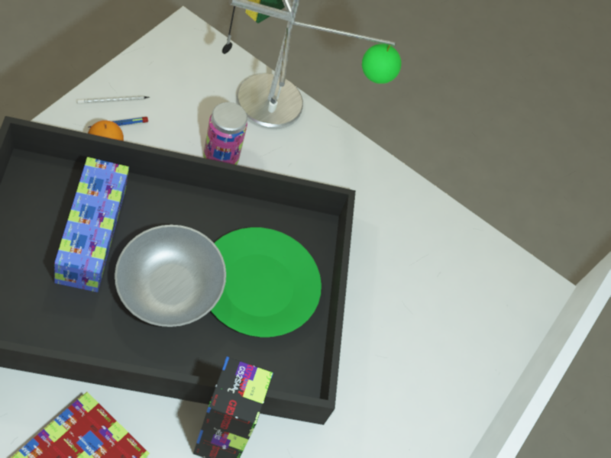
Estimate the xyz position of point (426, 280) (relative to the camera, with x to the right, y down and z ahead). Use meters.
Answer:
(0.213, 0.091, 1.523)

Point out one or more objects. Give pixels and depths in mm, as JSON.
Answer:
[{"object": "plate", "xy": [266, 282], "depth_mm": 1446}, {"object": "bowl", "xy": [170, 275], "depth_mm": 1400}]

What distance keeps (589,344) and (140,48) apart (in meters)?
1.455

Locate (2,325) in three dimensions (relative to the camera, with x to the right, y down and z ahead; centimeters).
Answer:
(-46.2, 14.7, 131.9)

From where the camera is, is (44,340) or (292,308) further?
(292,308)

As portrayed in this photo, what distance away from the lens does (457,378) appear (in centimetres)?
143.6

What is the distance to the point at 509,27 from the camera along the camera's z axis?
2.953m

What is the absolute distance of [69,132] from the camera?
1.438m

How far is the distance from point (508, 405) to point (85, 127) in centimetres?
86.6

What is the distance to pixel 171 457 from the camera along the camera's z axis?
127.2 cm

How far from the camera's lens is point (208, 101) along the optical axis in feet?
5.339

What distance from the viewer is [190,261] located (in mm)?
1413

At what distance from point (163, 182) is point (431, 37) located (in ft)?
5.224

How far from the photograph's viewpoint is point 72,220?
1358 mm

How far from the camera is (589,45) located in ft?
9.815

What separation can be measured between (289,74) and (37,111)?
2.456 feet

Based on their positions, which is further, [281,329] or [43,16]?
[43,16]

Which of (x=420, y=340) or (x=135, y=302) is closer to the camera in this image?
(x=135, y=302)
